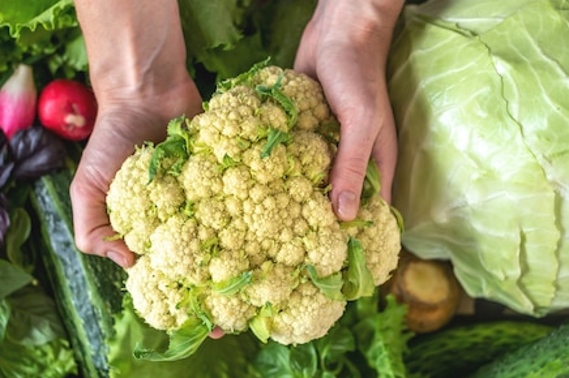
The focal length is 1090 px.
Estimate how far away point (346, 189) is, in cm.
67.1
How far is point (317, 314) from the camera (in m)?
0.671
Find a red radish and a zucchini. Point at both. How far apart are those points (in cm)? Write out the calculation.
Red radish: at (17, 102), depth ≈ 79.3 cm
Zucchini: at (78, 287), depth ≈ 78.3 cm
Gap in the image plane ≈ 14.2 cm
Depth gap = 79.3 − 78.3 = 1.0 cm
Distance = √(gap in the image plane² + depth gap²) = √(14.2² + 1.0²) = 14.2 cm
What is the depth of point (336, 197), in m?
0.669
